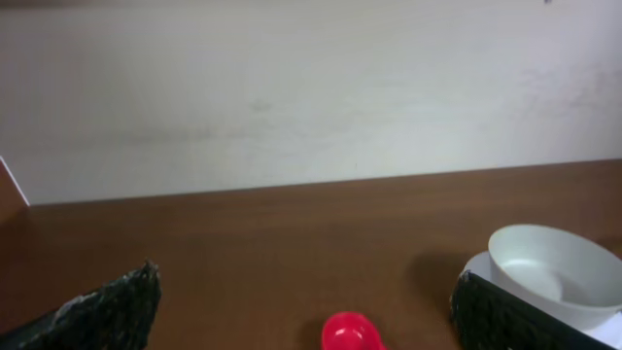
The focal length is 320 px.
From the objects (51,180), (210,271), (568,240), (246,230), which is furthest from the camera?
(51,180)

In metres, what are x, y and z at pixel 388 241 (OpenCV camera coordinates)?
(0.119, 0.103, 0.492)

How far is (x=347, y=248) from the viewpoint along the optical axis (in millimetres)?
482

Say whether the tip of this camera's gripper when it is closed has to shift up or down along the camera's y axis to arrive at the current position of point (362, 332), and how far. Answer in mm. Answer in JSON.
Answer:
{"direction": "down", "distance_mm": 131}

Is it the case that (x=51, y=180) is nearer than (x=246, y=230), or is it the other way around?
(x=246, y=230)

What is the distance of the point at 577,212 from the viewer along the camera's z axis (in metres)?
0.53

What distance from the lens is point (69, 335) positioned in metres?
0.06

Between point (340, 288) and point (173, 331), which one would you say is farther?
point (340, 288)

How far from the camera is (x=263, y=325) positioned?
1.205ft

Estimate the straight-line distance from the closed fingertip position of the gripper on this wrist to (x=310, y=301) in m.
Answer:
0.32

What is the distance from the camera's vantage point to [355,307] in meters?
0.38

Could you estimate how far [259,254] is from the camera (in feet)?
1.58

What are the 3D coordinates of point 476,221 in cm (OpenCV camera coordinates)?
(27.7, 7.6, 52.8)

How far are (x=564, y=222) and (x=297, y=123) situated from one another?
49.2 centimetres

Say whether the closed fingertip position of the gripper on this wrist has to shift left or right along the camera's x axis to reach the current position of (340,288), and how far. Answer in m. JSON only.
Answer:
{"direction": "right", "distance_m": 0.039}

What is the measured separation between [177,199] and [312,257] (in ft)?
1.09

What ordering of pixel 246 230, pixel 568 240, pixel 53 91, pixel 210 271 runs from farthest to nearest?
pixel 53 91 → pixel 246 230 → pixel 210 271 → pixel 568 240

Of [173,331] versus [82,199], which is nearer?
[173,331]

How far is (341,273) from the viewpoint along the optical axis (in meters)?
0.43

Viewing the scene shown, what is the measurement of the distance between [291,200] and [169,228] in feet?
0.73

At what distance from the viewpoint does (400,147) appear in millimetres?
665

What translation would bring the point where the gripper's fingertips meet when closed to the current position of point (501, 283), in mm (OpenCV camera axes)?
(193, 76, 222)

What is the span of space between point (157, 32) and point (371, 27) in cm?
37.6

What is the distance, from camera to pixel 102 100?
58.5cm

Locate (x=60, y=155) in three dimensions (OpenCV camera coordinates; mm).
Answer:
(-502, -41, 624)

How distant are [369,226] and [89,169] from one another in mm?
571

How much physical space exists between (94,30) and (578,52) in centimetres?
89.2
